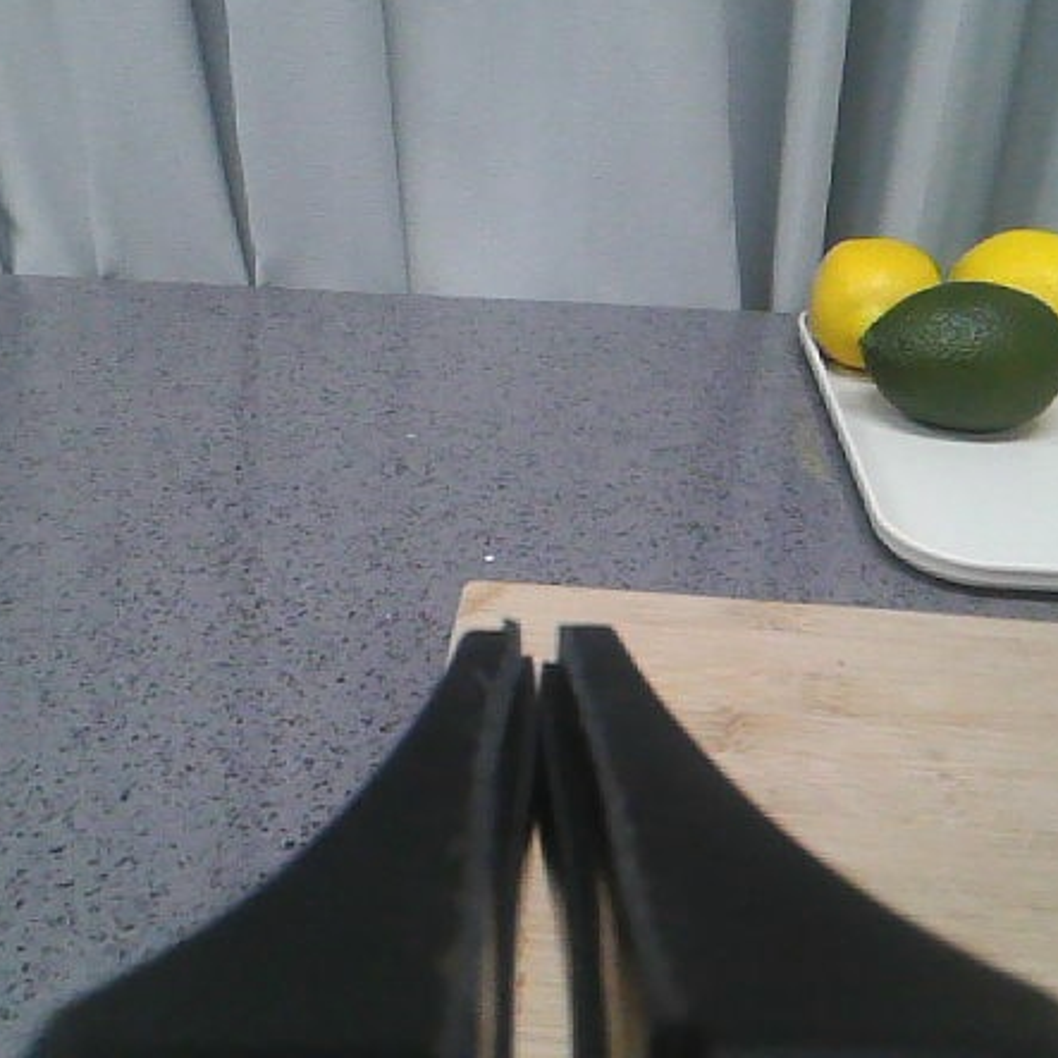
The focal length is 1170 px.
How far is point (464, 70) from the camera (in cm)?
61.8
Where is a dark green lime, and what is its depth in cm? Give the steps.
Location: (968, 354)
Endpoints: (967, 283), (967, 431)
Size in the image = 431 - 283 = 148 px
True size ≈ 6.4 cm
Depth = focal length * true size / size in the image = 1170 * 6.4 / 148 = 50.6 cm
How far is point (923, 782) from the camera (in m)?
0.306
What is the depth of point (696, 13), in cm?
60.2
